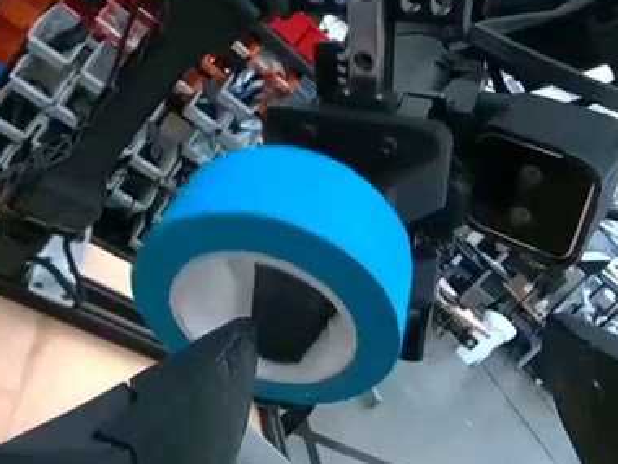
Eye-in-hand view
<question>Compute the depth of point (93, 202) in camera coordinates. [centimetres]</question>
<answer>54.8</answer>
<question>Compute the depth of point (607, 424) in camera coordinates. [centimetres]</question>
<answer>7.9</answer>
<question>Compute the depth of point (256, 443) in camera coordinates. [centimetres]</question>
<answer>53.8</answer>
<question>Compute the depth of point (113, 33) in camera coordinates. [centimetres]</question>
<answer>208.2</answer>
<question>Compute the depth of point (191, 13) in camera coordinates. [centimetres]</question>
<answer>45.4</answer>
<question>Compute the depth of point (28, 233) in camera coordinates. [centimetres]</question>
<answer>56.5</answer>
